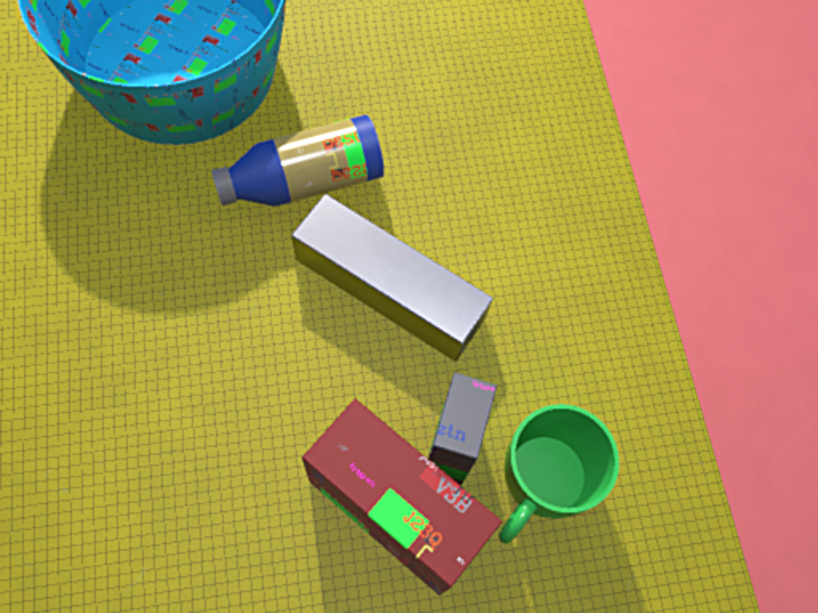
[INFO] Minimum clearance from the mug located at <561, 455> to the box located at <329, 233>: 7.4cm
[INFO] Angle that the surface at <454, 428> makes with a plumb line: 90°
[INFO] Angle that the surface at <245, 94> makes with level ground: 79°
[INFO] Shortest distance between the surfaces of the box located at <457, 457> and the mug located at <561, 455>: 2.2cm
